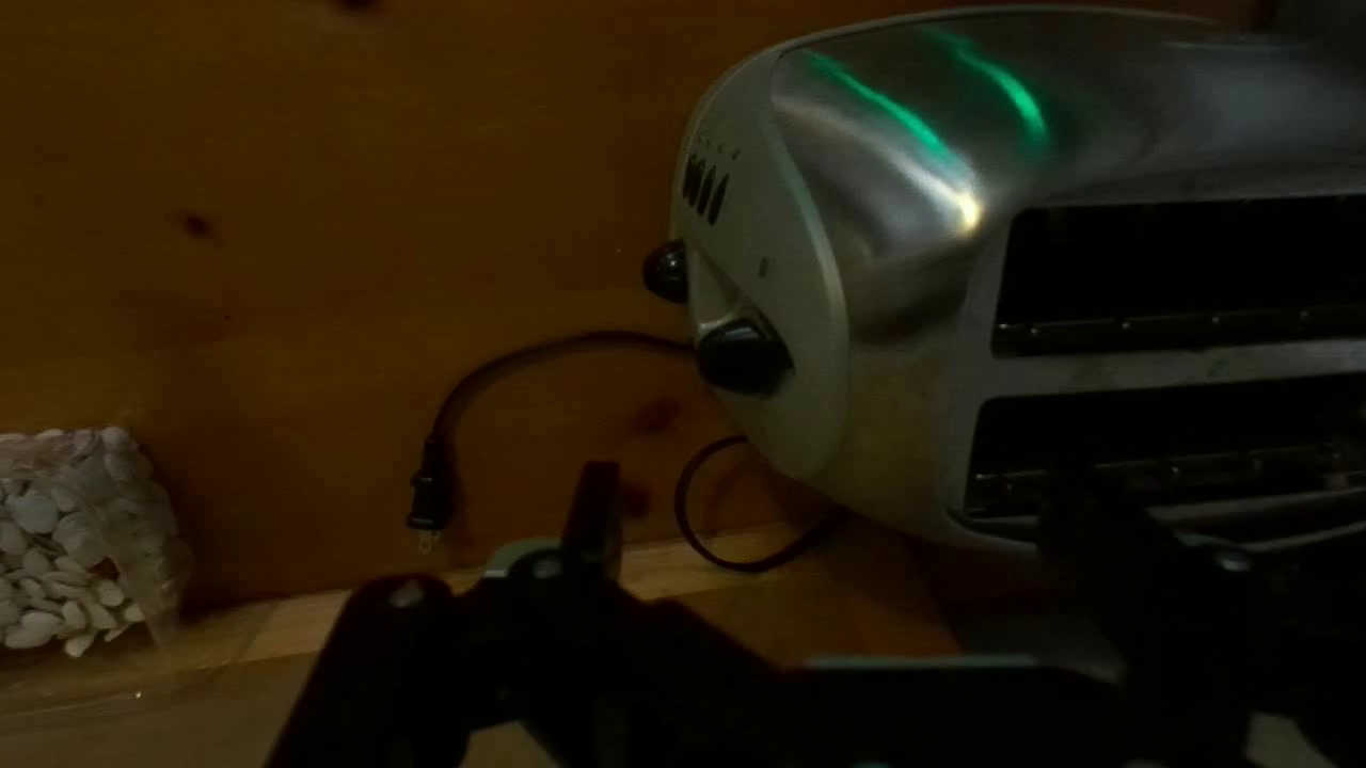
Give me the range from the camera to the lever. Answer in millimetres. The camera is 213 millimeters from the lever.
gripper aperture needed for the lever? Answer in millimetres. Looks like 25 millimeters.
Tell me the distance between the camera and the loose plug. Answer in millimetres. I'd say 386 millimeters.
